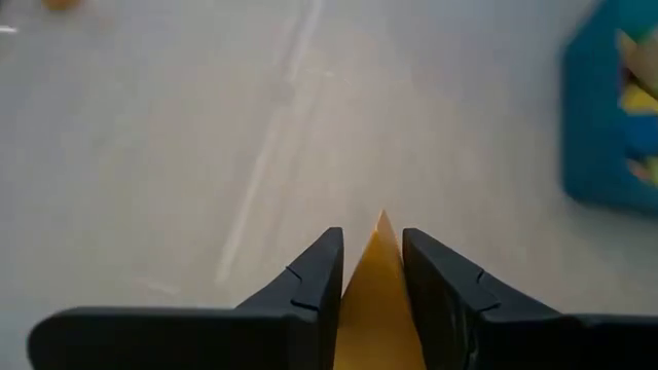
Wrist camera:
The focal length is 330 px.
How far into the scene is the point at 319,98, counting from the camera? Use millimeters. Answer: 296 mm
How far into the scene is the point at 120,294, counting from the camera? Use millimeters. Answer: 243 mm
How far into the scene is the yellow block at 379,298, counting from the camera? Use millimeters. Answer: 92 mm
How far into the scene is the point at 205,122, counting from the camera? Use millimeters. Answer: 283 mm
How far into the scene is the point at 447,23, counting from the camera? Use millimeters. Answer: 327 mm
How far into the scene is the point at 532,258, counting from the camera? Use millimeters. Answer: 269 mm
